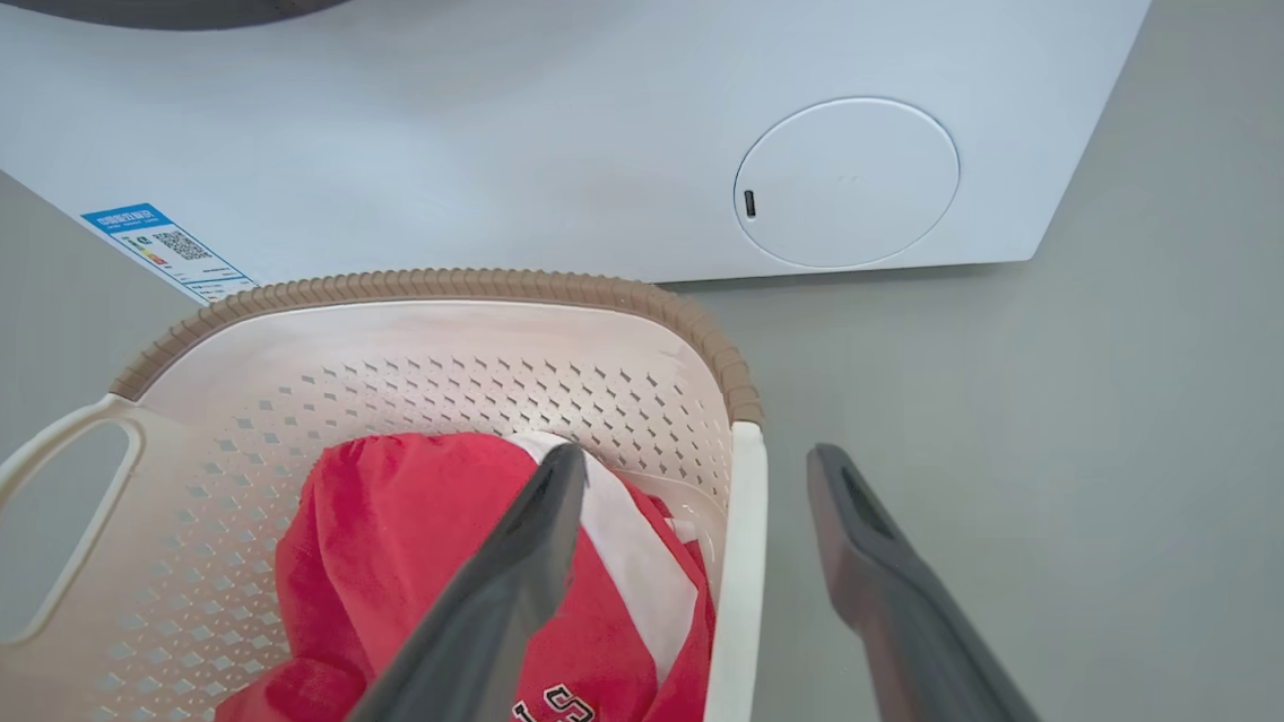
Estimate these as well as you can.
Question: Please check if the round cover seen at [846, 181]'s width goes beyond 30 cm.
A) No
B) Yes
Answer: A)

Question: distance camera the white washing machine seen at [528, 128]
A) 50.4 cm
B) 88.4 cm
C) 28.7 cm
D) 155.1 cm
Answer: C)

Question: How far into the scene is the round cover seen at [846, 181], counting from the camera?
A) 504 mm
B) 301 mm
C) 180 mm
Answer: B)

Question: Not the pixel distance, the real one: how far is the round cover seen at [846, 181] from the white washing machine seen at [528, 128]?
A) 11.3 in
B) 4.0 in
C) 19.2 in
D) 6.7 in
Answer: D)

